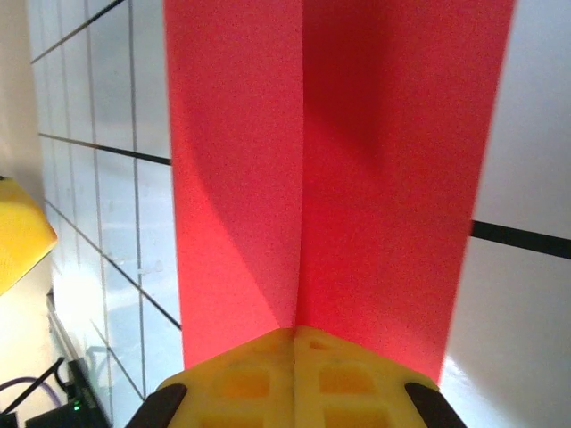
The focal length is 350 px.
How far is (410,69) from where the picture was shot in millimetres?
90

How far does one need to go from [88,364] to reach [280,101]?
0.459m

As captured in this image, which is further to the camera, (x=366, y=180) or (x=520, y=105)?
(x=366, y=180)

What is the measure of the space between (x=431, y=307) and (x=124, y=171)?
23.6 centimetres

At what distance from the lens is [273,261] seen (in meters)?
0.138

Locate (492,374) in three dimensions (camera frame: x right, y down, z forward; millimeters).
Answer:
(50, 38, 84)

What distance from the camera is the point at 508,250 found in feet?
0.257

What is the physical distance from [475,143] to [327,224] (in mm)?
51

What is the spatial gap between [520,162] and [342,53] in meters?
0.058

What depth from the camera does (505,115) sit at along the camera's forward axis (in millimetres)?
76

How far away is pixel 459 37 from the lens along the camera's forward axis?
80 mm

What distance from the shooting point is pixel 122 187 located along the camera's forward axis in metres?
0.267

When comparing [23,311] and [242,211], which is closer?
[242,211]

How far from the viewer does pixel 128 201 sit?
0.260 m

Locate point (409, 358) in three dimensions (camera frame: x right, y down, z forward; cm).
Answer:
(3.5, 4.0, 10.0)

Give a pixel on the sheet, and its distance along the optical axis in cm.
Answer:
(357, 152), 10.5 cm

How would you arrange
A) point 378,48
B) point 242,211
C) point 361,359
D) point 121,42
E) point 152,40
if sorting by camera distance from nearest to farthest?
point 361,359 → point 378,48 → point 242,211 → point 152,40 → point 121,42

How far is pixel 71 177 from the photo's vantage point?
15.41 inches
